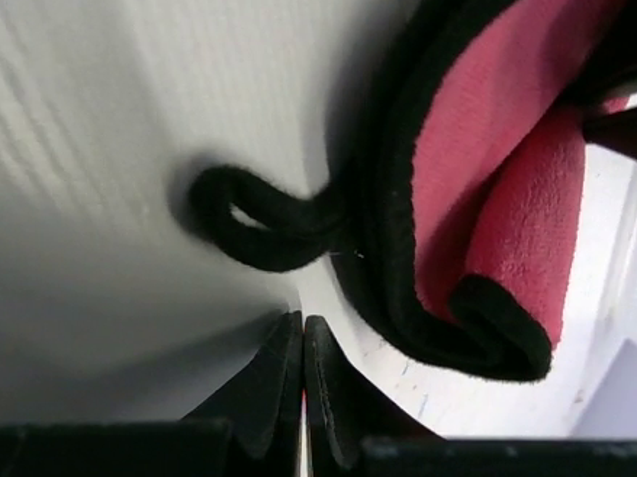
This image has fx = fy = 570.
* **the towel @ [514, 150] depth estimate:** 7.2in.
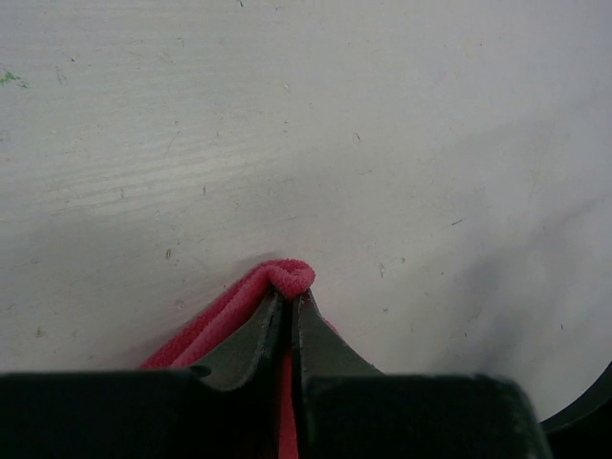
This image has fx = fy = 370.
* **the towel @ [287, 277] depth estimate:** 5.3in.
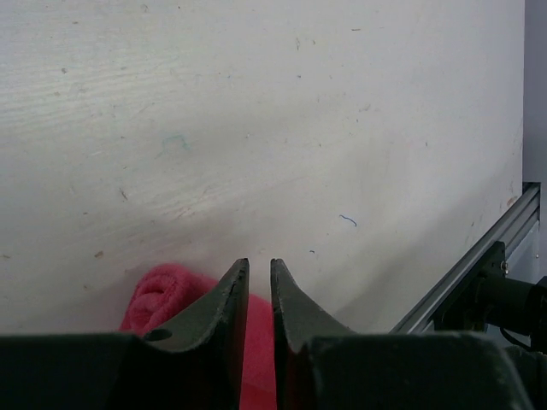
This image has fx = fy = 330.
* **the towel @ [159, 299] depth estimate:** 5.8in.
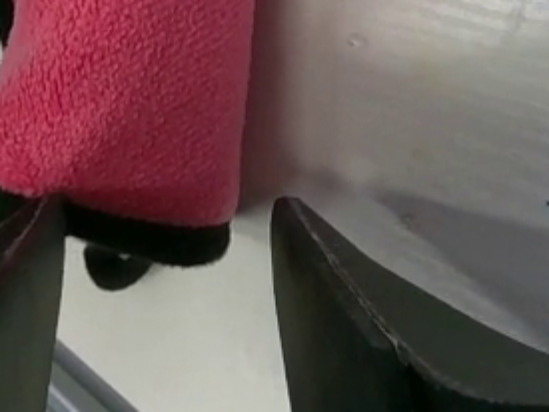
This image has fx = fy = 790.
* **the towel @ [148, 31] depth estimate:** 5.4in.
